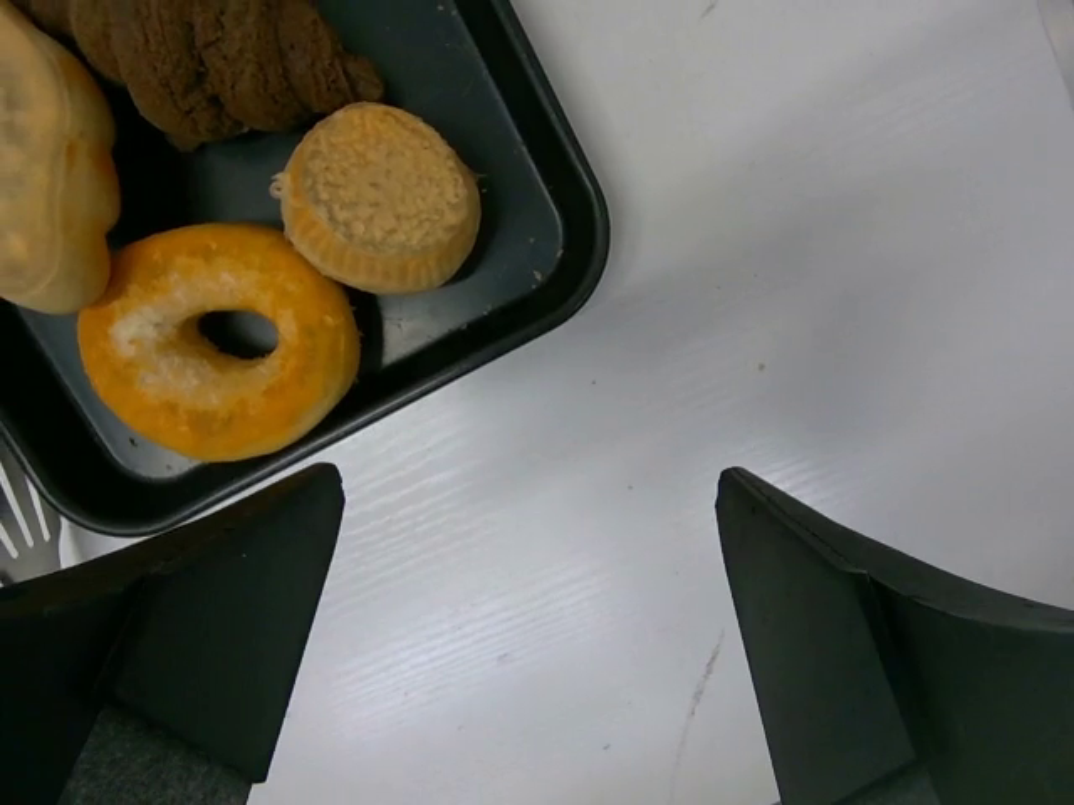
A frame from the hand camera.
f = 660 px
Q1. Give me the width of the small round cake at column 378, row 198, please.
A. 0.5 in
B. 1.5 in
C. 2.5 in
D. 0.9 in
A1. C

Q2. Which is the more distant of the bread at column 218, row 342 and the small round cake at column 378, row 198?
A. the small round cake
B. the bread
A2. B

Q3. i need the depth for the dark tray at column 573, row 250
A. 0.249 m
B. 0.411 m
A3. A

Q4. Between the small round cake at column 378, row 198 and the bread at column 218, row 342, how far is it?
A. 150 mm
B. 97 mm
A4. B

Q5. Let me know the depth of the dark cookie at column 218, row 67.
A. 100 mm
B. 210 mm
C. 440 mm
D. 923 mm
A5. B

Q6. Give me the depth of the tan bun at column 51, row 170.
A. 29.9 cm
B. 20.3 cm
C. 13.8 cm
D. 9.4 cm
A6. B

